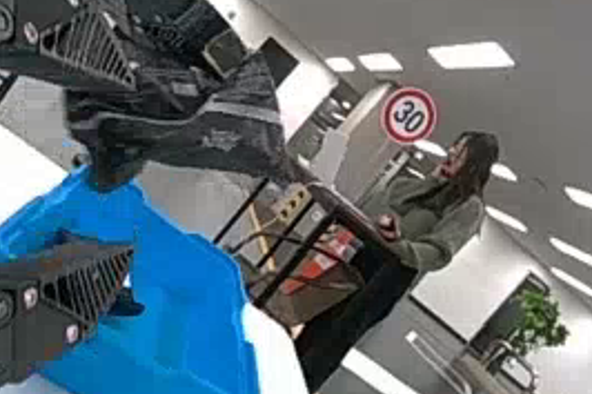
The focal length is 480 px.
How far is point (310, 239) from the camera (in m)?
1.83
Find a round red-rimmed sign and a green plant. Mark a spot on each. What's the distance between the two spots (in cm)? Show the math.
Round red-rimmed sign: at (408, 116), depth ≈ 396.0 cm
Green plant: at (541, 332), depth ≈ 681.4 cm
Gap across the image ≈ 381.8 cm
Depth gap = 681.4 - 396.0 = 285.4 cm
Straight-line distance = √(gap across the image² + depth gap²) = √(381.8² + 285.4²) = 476.7 cm
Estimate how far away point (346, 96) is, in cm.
751.2
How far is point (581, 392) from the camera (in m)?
6.55
